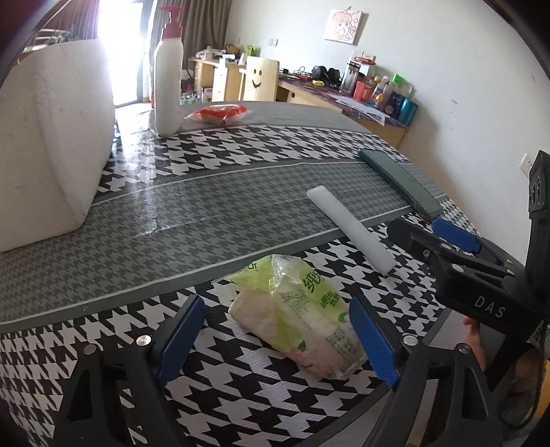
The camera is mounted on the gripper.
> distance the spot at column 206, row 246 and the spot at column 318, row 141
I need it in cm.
Around 27.0 cm, point to point.
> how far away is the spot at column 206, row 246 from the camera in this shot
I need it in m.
0.150 m or so.
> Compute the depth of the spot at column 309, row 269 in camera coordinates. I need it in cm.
Close to 13.1 cm.
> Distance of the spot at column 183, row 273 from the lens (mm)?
It's about 133 mm away.
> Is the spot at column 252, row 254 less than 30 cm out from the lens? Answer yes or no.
Yes.
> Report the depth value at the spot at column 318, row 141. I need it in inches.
I'd say 12.7 in.
